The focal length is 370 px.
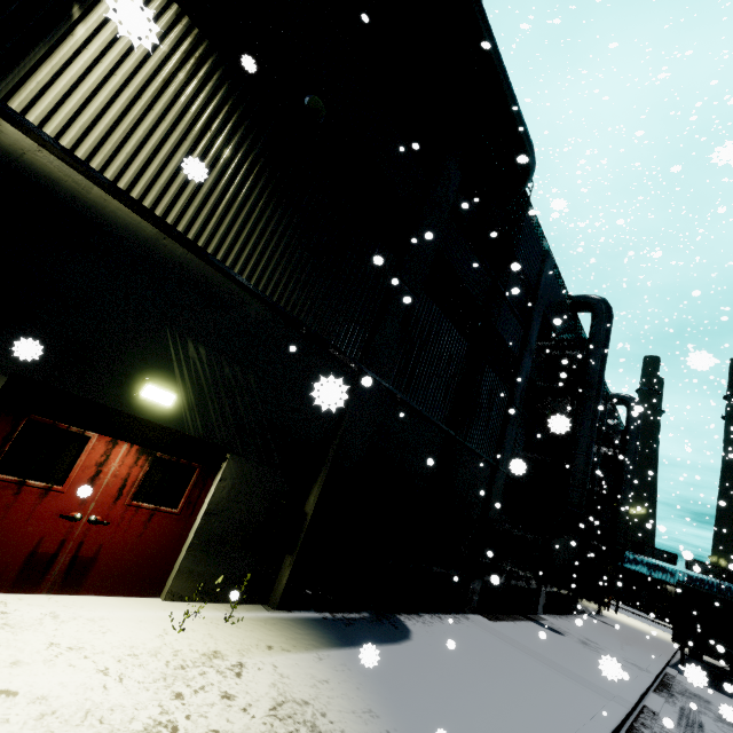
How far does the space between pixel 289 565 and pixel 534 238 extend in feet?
50.4

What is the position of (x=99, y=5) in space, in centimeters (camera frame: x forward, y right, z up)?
(466, -340, 459)

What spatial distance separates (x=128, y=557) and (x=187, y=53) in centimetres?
741

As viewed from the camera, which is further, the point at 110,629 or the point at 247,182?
the point at 247,182

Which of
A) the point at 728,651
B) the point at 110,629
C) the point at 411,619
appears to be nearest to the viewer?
the point at 110,629

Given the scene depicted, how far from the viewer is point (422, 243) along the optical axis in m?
9.49

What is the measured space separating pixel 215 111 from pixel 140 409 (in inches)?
186

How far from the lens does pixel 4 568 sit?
4312mm

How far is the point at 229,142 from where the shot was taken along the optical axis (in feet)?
19.5

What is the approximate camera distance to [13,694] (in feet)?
10.00

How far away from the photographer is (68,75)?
447cm

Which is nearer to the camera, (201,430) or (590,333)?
(201,430)

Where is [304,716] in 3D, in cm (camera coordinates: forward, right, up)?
(412, -70, -393)

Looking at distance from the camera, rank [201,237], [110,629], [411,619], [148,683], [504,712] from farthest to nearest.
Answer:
[411,619] > [504,712] > [201,237] > [110,629] > [148,683]

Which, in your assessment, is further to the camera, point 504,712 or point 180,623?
point 504,712

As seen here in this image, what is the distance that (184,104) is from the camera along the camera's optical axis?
5.44 metres

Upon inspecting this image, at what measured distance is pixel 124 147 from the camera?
4.91m

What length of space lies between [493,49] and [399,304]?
7.00 metres

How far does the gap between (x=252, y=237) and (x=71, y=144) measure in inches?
98.5

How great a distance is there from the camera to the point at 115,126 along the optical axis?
4.83 meters

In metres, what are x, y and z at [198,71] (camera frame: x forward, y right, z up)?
(5.56, -2.54, 4.47)

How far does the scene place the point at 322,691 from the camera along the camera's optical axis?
15.6ft

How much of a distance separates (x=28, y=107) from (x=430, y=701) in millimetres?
9461
